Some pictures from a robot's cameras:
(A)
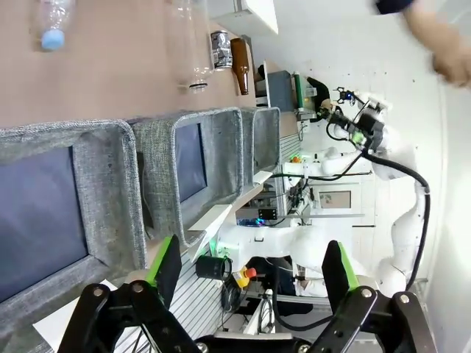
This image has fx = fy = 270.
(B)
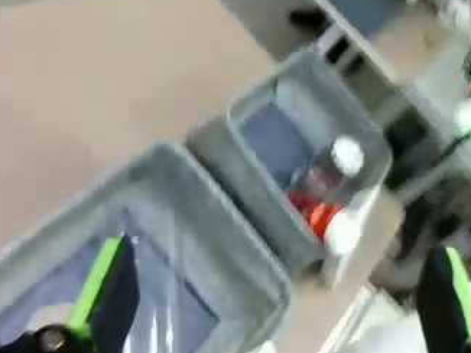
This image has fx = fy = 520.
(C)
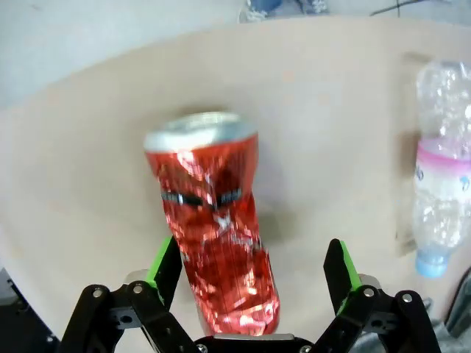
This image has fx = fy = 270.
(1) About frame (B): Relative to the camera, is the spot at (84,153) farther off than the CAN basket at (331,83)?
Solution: no
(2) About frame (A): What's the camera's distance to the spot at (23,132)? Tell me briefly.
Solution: Relative to the camera, the spot at (23,132) sits at a depth of 170 mm.
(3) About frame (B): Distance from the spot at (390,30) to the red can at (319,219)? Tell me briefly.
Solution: The straight-line distance between the red can at (319,219) and the spot at (390,30) is 1437 mm.
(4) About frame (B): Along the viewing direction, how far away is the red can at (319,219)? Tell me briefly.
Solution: The z-distance from the camera to the red can at (319,219) is 633 mm.
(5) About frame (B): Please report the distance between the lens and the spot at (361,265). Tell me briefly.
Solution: Measured from the camera, the spot at (361,265) is 764 mm away.
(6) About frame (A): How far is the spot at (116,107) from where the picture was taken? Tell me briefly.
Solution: The spot at (116,107) appears at a camera distance of 404 mm.
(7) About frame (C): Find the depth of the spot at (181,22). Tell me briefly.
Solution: The depth of the spot at (181,22) is 817 mm.
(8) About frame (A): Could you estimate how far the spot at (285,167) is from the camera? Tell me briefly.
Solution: The depth of the spot at (285,167) is 2058 mm.
